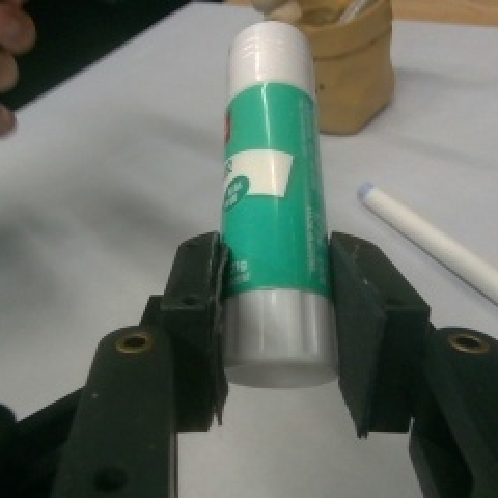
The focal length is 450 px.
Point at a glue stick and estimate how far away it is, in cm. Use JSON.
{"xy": [281, 345], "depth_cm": 7.4}
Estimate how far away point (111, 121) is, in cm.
41.7
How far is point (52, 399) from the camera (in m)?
0.23
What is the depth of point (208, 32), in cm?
50.1
